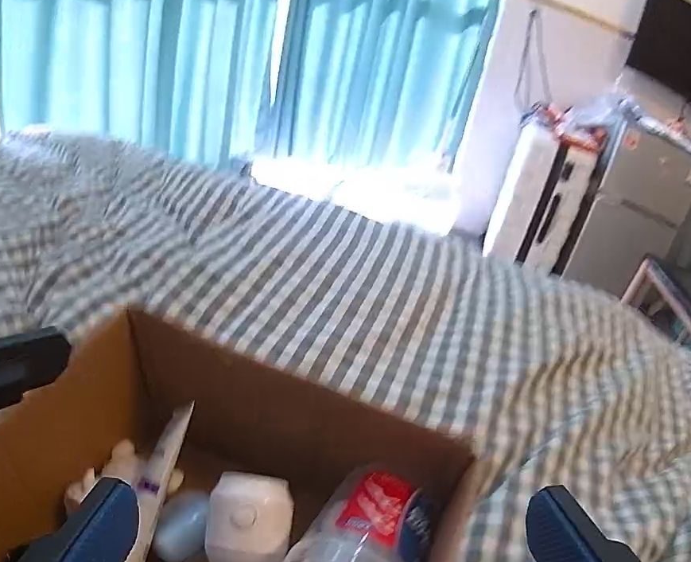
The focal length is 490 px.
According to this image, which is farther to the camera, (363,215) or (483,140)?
(483,140)

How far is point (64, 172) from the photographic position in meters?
0.588

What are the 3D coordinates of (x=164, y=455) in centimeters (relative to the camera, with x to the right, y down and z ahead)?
(-10.3, 9.7, 25.2)

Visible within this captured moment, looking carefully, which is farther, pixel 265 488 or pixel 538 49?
pixel 538 49

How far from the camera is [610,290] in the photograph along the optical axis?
6.093ft

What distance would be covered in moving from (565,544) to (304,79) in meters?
2.423

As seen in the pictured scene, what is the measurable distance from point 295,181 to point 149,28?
1103 millimetres

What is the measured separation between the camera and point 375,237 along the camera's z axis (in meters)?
0.572

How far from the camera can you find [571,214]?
68.67 inches

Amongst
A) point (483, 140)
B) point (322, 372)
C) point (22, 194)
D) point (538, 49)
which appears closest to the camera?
point (322, 372)

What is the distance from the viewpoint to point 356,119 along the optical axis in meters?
2.330

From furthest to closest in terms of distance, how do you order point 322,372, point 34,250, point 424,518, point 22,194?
point 22,194 > point 34,250 > point 322,372 > point 424,518

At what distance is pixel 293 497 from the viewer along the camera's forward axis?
294 mm

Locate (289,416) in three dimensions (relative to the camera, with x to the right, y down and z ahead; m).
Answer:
(-0.031, 0.074, 0.262)

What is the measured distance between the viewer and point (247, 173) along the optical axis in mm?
2154

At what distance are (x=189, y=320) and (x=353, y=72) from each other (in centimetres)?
208.3

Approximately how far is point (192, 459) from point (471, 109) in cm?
213.1

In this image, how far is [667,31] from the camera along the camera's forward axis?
1.547 metres

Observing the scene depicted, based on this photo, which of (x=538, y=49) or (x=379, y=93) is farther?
(x=379, y=93)

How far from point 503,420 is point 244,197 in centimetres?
41.7

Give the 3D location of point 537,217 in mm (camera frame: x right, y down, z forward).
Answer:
(745, -261, 1802)

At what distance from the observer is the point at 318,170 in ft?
7.883
